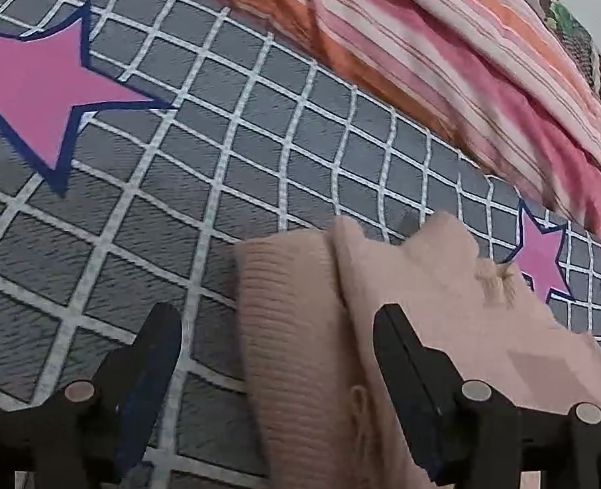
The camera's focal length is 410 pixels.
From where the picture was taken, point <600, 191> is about 40 cm away.
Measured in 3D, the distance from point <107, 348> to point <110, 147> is 11 cm.
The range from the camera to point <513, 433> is 7 cm.
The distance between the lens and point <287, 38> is 32 cm.
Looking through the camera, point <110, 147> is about 19 cm away.
